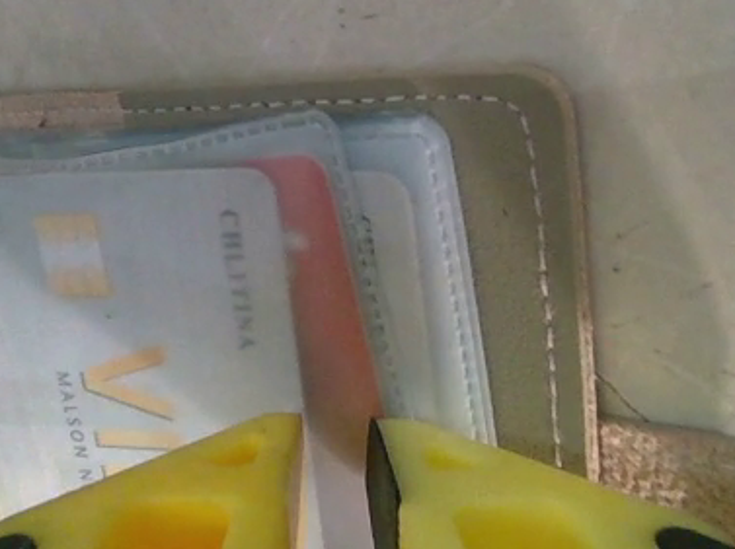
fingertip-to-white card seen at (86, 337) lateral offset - 3.3cm left
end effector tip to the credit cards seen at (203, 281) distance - 2.7cm
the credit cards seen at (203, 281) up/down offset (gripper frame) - 2.1cm up
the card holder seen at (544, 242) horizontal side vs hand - right
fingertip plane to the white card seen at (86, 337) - 1.1cm
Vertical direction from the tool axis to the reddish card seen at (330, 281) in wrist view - up
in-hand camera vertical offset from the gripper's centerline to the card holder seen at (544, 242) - 3.0cm up
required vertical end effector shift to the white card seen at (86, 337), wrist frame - 0.9cm up
